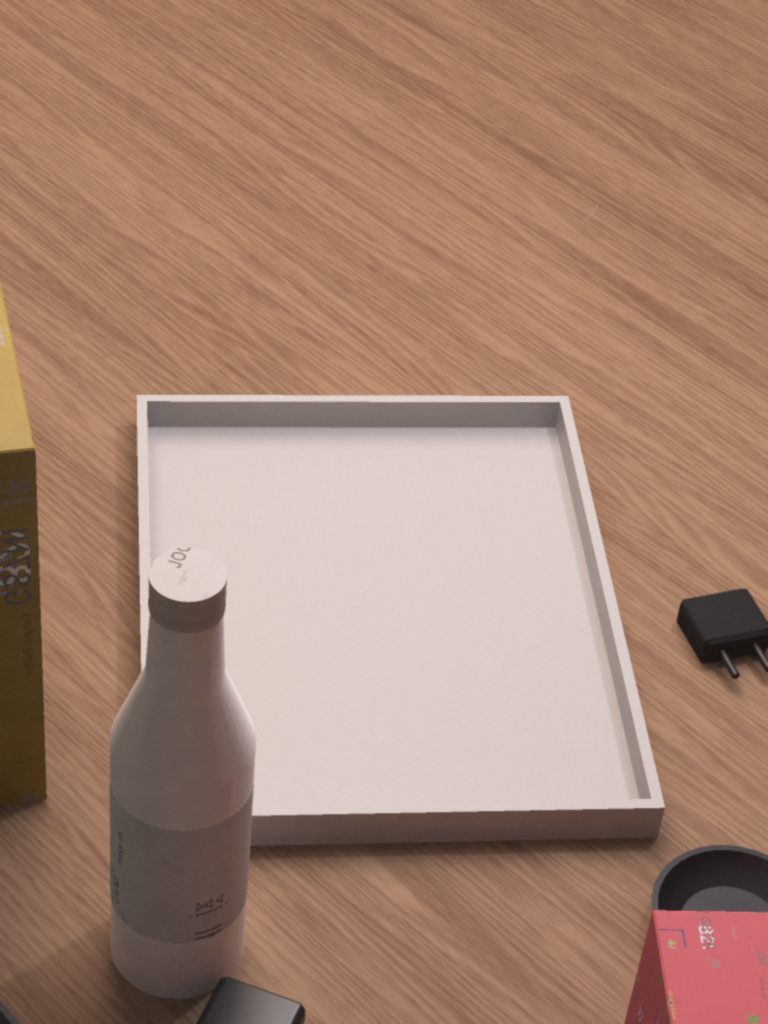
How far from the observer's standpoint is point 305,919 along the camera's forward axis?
1041mm

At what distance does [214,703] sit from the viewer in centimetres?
90.1

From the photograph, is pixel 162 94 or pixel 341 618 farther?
pixel 162 94

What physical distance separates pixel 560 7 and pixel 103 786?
0.817m

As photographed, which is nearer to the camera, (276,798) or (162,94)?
(276,798)

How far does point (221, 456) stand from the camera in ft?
4.166

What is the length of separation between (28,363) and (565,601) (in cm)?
35.1

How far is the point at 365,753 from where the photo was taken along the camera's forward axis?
1.115m

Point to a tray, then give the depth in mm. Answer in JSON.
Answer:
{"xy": [407, 613], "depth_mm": 1189}

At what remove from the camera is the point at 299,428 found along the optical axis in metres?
1.293

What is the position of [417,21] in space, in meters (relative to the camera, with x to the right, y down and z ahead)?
(0.024, -0.355, 1.645)

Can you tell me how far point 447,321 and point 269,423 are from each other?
15.4 cm

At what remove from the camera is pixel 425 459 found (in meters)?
1.282

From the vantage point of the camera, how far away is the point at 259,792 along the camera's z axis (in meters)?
1.091

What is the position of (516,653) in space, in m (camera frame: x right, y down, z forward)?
(0.068, 0.073, 1.174)

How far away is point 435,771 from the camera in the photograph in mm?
1109

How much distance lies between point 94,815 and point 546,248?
54.1 cm

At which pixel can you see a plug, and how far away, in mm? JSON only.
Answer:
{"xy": [724, 628], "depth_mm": 1177}
